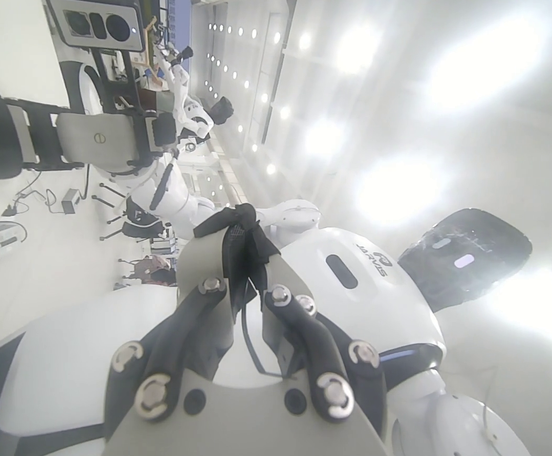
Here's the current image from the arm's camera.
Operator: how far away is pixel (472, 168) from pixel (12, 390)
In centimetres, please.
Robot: ~457.9 cm
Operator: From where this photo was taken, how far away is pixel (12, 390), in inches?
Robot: ~8.8 in
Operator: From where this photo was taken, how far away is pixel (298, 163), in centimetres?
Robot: ~537.9 cm
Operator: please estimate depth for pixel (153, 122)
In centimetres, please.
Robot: ~17.4 cm
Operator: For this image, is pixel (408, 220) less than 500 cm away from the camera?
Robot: yes
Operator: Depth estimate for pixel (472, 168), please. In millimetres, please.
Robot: ~3578 mm
